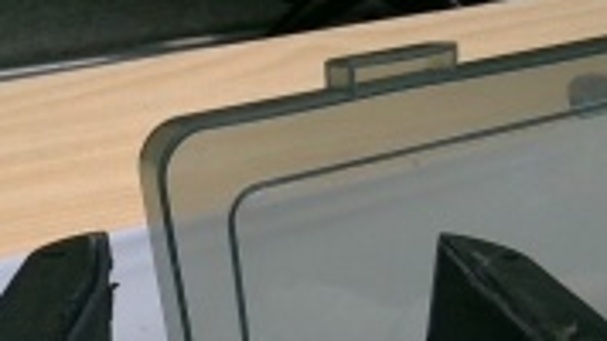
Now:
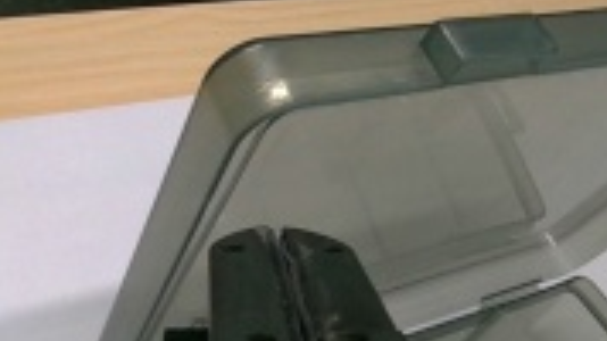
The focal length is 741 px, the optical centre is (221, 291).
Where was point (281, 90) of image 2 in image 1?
moved
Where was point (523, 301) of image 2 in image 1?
out of view
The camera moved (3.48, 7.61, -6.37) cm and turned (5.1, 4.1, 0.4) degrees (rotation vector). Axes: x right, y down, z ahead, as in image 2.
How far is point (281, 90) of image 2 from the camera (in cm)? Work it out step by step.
In image 1: it moved, so can't triangulate
Estimated depth ≈ 9.1 cm
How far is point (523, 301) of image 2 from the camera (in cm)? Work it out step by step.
In image 1: out of view, so can't triangulate
Estimated depth ≈ 27.0 cm
